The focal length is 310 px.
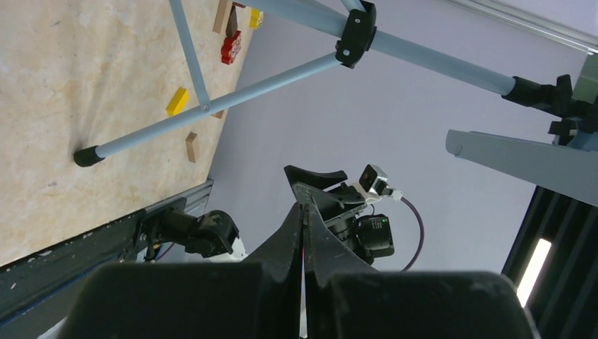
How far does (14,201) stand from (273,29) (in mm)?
764

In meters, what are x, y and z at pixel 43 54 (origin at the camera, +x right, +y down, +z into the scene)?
(-0.220, -0.097, 0.254)

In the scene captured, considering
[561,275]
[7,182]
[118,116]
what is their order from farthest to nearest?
1. [561,275]
2. [118,116]
3. [7,182]

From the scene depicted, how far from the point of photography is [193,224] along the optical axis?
602mm

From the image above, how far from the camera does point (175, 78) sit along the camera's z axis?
491mm

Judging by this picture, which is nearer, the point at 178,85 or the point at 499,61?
the point at 178,85

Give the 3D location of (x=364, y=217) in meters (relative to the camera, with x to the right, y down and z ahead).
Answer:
(0.110, 0.087, 0.549)

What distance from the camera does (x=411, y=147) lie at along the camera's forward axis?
0.903m

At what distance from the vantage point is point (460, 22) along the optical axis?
0.868m

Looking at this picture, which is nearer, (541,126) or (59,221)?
(59,221)

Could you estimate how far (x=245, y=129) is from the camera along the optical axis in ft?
2.981

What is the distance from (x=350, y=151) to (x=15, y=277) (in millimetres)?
760

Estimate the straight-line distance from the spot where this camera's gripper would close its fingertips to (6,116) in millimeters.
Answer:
264

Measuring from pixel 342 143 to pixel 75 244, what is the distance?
0.687 meters

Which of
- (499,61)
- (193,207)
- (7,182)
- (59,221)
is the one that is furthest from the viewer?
(499,61)

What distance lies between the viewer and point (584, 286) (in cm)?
186.8

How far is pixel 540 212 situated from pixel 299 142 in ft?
6.479

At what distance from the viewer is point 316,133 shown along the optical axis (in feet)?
2.975

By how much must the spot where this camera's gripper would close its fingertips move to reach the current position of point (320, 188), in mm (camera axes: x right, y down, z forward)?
(29, 13, 383)

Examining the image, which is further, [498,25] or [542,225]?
[542,225]

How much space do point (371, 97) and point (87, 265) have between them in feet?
2.529

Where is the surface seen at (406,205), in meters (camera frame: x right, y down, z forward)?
(0.302, 0.107, 0.898)

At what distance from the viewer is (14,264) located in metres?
0.299

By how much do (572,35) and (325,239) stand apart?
112.5 centimetres

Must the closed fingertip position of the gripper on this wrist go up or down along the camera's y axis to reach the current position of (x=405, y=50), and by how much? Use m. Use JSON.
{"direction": "up", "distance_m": 0.139}

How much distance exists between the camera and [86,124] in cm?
33.0

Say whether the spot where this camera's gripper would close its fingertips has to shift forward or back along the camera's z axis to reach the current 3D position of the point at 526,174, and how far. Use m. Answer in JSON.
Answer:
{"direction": "forward", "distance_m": 0.151}
